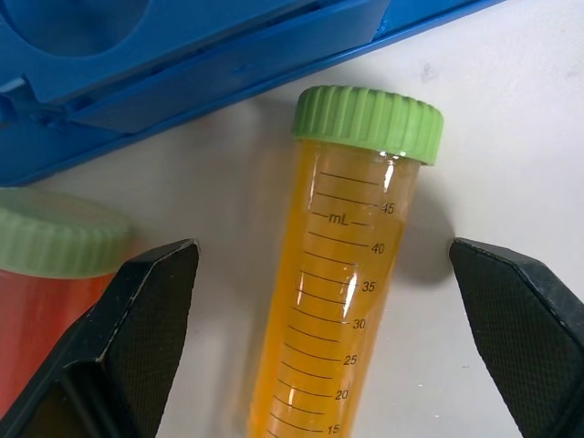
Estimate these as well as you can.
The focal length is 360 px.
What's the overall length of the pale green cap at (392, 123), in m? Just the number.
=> 0.034
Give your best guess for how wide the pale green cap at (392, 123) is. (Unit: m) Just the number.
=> 0.012
